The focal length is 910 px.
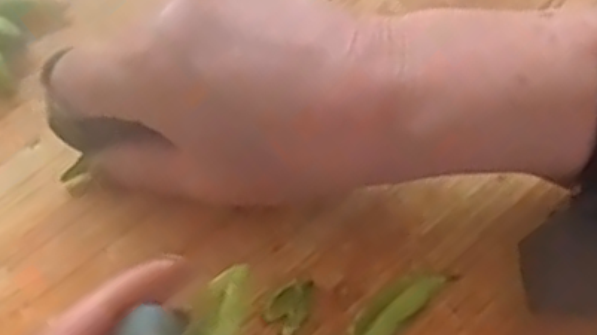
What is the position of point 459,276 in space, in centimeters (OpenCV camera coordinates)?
(5.8, 3.9, 32.5)

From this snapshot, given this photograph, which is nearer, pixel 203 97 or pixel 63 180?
pixel 203 97

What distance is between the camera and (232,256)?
13.06 inches

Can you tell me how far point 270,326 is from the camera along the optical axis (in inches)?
12.51

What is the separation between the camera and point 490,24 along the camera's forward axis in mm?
297

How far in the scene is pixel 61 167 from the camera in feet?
1.147

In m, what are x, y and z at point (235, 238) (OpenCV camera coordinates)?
(-0.023, 0.026, 0.333)

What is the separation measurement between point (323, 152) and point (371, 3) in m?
0.121

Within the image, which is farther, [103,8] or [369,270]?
[103,8]

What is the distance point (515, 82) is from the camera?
10.88 inches

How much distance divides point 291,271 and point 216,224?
33 millimetres

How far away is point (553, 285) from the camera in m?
0.300

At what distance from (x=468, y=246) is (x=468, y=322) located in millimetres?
29

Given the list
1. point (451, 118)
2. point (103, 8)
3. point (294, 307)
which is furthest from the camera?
point (103, 8)

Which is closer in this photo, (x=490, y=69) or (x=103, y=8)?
(x=490, y=69)

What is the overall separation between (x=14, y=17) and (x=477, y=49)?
196 millimetres

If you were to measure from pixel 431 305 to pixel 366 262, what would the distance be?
0.028 meters

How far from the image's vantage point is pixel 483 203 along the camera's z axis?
0.337 metres

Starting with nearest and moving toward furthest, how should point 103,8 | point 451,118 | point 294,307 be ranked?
point 451,118, point 294,307, point 103,8

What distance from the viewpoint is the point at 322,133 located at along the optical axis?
27.9cm

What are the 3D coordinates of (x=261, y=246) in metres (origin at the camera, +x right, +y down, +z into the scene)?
(-0.014, 0.029, 0.333)

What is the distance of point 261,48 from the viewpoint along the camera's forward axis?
0.284 meters

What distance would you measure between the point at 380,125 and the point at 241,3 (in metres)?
0.063
